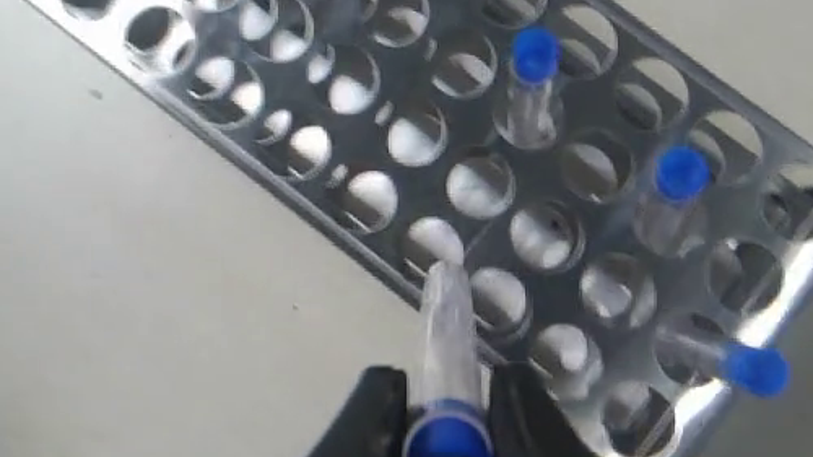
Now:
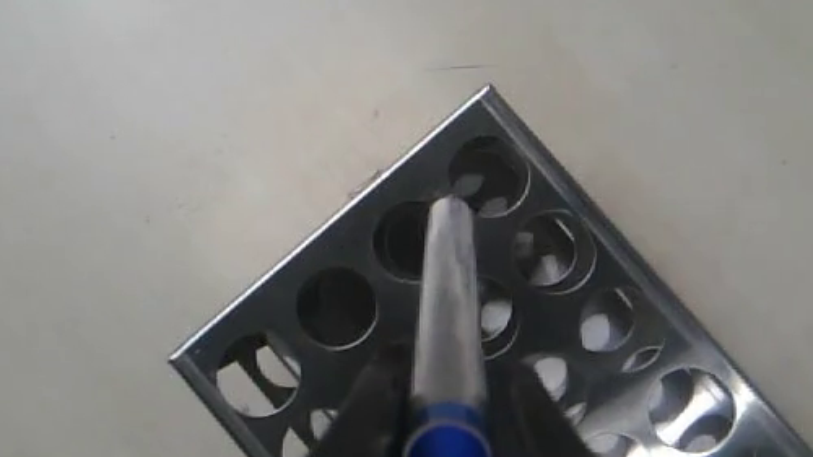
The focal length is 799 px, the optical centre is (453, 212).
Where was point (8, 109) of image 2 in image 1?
out of view
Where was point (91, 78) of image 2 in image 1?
out of view
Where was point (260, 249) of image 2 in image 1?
out of view
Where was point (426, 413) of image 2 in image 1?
on the gripper
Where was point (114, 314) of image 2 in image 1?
out of view
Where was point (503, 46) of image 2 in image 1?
out of view
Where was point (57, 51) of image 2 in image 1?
out of view
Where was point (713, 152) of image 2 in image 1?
out of view
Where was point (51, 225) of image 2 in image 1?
out of view
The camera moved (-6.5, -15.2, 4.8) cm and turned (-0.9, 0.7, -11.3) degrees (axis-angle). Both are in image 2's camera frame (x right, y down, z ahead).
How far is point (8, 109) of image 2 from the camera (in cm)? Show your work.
In image 1: out of view, so can't triangulate
Depth ≈ 29.7 cm
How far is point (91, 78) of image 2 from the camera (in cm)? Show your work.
In image 1: out of view, so can't triangulate
Depth ≈ 29.7 cm
